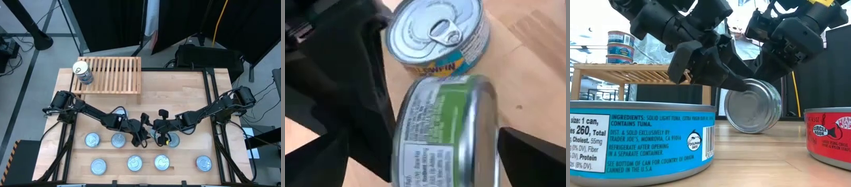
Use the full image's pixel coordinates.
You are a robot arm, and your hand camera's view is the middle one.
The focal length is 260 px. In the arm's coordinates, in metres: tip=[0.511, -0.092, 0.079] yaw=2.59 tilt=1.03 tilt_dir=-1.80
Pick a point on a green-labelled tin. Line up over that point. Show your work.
Green-labelled tin: pixel (444, 150)
Going straight down, the gripper lands at: (426, 142)
Gap right in the picture ≈ 0.009 m
Gap up in the picture ≈ -0.006 m
Picture right, in the arm's axes = (cos(yaw), sin(yaw)) = (cos(2.59), sin(2.59)) = (-0.852, 0.524)
Picture up, in the arm's axes = (-sin(yaw), cos(yaw)) = (-0.524, -0.852)
Move = gap right * picture right + gap up * picture up = 0.009 * (-0.852, 0.524) + (-0.006) * (-0.524, -0.852) = (-0.005, 0.010) m
Goal = tip + move = (0.511, -0.092) + (-0.005, 0.010) = (0.506, -0.082) m
Distance to move = sqrt((-0.005)^2 + 0.010^2) = 0.011 m
Lined up already (within 0.02 m)? 0.011 < 0.02, so yes
